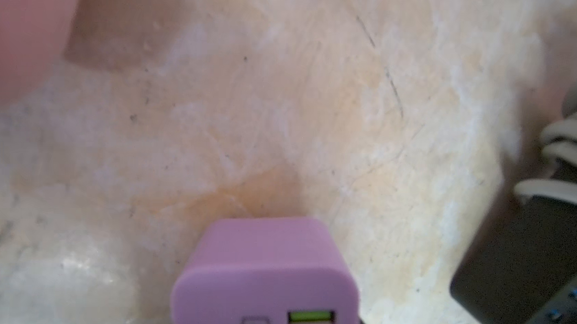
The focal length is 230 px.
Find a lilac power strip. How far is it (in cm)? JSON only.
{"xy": [266, 293], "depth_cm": 5.9}
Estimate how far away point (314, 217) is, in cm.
10.7
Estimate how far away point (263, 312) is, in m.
0.060
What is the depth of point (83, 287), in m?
0.087
